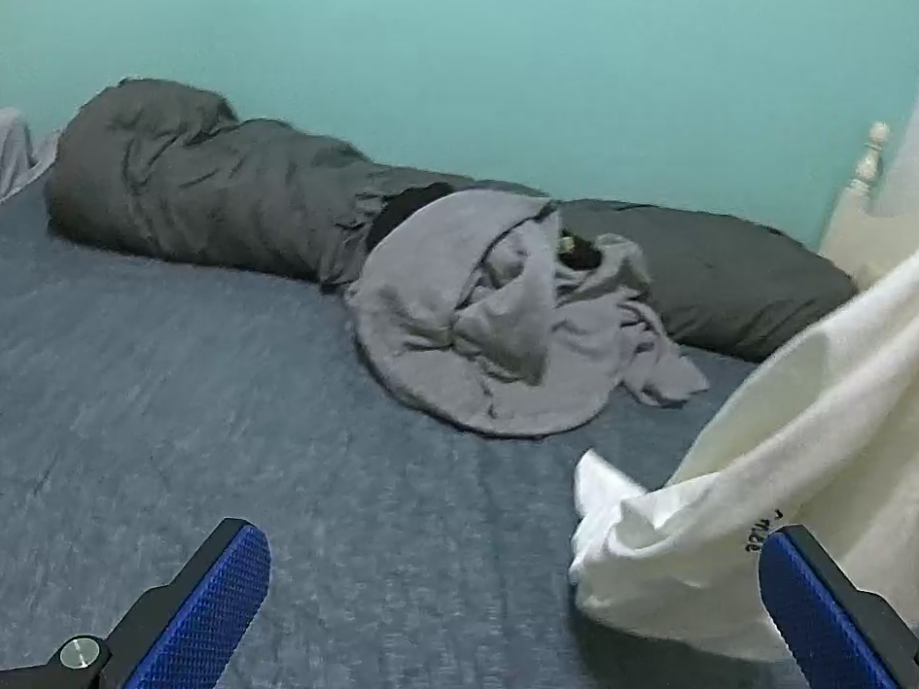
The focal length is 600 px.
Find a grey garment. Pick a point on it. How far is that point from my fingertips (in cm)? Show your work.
Where the fingertips would meet: at (511, 500), depth ~ 13.1 cm
Grey garment: at (475, 327), depth ~ 81.5 cm
Ahead = object depth - fingertip depth = 81.5 - 13.1 = 68.4 cm
Right of the fingertips ~ -5.1 cm
Down from the fingertips ~ -5.9 cm
Total distance = sqrt(ahead**2 + right**2 + down**2) = sqrt(68.4**2 + (-5.1)**2 + (-5.9)**2) = 68.8 cm
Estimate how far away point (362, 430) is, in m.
0.718
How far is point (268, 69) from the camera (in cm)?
112.9
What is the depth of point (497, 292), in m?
0.826
